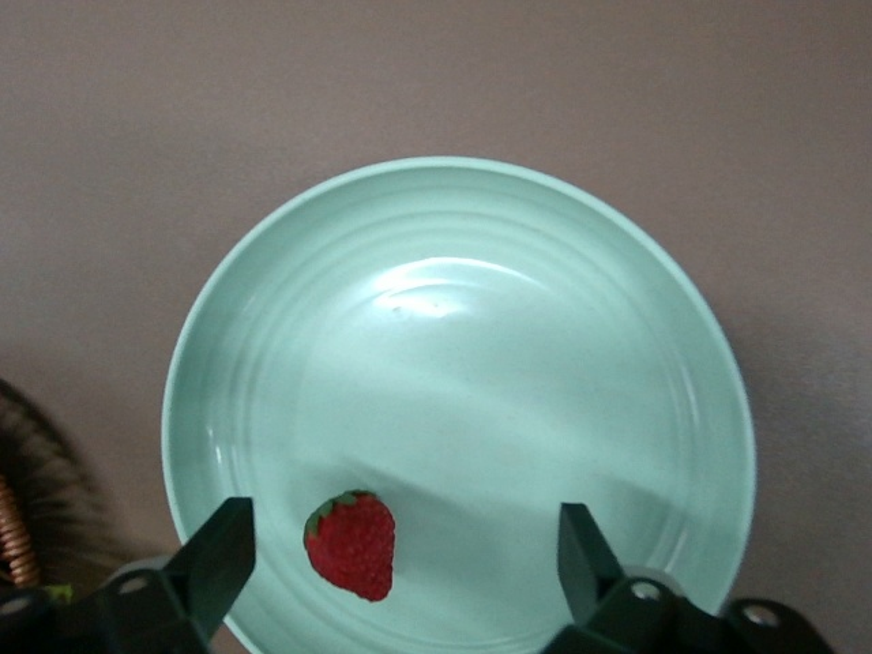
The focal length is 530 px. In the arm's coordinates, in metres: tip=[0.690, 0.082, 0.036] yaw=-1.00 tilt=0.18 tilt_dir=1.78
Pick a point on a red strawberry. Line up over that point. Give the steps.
Red strawberry: at (349, 532)
Going straight down, the gripper lands at: (428, 496)
Gap right in the picture ≈ -0.025 m
Gap up in the picture ≈ -0.007 m
Picture right, in the arm's axes = (cos(yaw), sin(yaw)) = (cos(-1.00), sin(-1.00)) = (0.540, -0.841)
Picture up, in the arm's axes = (-sin(yaw), cos(yaw)) = (0.841, 0.540)
Move = gap right * picture right + gap up * picture up = -0.025 * (0.540, -0.841) + (-0.007) * (0.841, 0.540) = (-0.019, 0.017) m
Target = tip + move = (0.690, 0.082) + (-0.019, 0.017) = (0.671, 0.099) m
Distance to move = sqrt((-0.019)^2 + 0.017^2) = 0.025 m
Lined up to begin with (within 0.02 m)? 0.025 >= 0.02, so no
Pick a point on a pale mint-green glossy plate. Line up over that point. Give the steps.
Pale mint-green glossy plate: at (453, 337)
Going straight down, the gripper lands at: (428, 496)
Gap right in the picture ≈ 0.011 m
Gap up in the picture ≈ 0.060 m
Picture right, in the arm's axes = (cos(yaw), sin(yaw)) = (cos(-1.00), sin(-1.00)) = (0.540, -0.841)
Picture up, in the arm's axes = (-sin(yaw), cos(yaw)) = (0.841, 0.540)
Move = gap right * picture right + gap up * picture up = 0.011 * (0.540, -0.841) + 0.060 * (0.841, 0.540) = (0.056, 0.023) m
Target = tip + move = (0.690, 0.082) + (0.056, 0.023) = (0.746, 0.105) m
Distance to move = sqrt(0.056^2 + 0.023^2) = 0.061 m
Lined up to begin with (within 0.02 m)? 0.061 >= 0.02, so no
